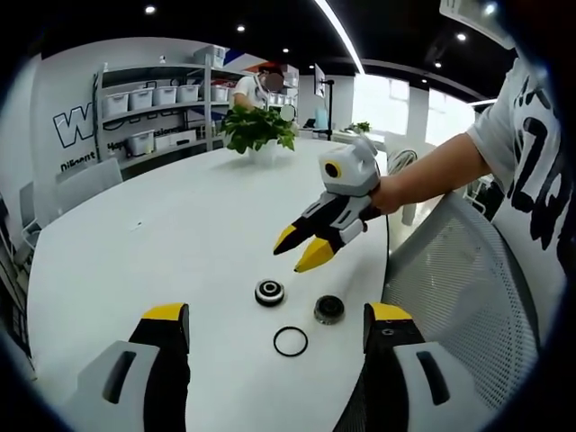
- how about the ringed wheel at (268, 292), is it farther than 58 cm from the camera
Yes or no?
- No
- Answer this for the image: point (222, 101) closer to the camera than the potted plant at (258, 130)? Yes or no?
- No
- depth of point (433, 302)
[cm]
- 18.5 cm
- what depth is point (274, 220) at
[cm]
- 46.0 cm
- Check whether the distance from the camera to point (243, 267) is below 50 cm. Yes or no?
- Yes
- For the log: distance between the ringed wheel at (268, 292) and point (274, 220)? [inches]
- 8.9 in
